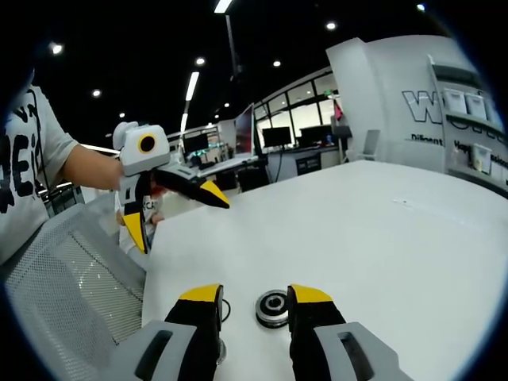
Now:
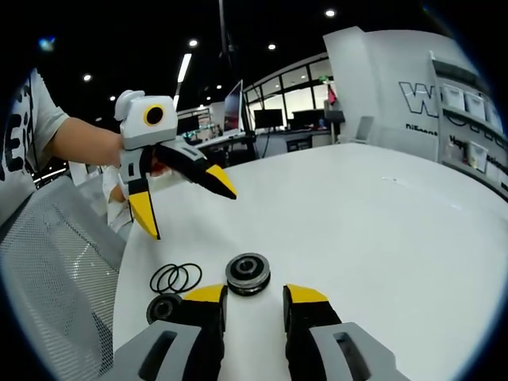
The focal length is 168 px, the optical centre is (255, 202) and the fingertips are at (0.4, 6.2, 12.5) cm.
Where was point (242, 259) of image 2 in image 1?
[271, 296]
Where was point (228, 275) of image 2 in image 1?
[257, 309]
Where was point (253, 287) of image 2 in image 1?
[280, 321]
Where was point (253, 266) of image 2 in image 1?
[281, 303]
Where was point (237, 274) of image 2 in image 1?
[266, 309]
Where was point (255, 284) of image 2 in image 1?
[282, 319]
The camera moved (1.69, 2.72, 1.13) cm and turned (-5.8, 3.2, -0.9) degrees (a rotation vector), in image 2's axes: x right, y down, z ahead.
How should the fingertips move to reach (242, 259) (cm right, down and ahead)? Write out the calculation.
Match in image 1: (271, 296)
Lens distortion: too large to triangulate
Estimated depth ≈ 15.4 cm
Right of the camera ≈ -1.2 cm
Down from the camera ≈ 5.5 cm
Offset = (right, down, depth) − fingertips = (-1.2, 5.5, 15.4) − (0.4, 6.2, 12.5) = (-1.6, -0.7, 2.9) cm
Is that point where the fingertips would close? no
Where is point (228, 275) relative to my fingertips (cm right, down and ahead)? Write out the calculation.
Match in image 1: (257, 309)
Lens distortion: too large to triangulate
Estimated depth ≈ 14.3 cm
Right of the camera ≈ -2.5 cm
Down from the camera ≈ 6.6 cm
Offset = (right, down, depth) − fingertips = (-2.5, 6.6, 14.3) − (0.4, 6.2, 12.5) = (-2.9, 0.4, 1.8) cm
Is that point where the fingertips would close? no
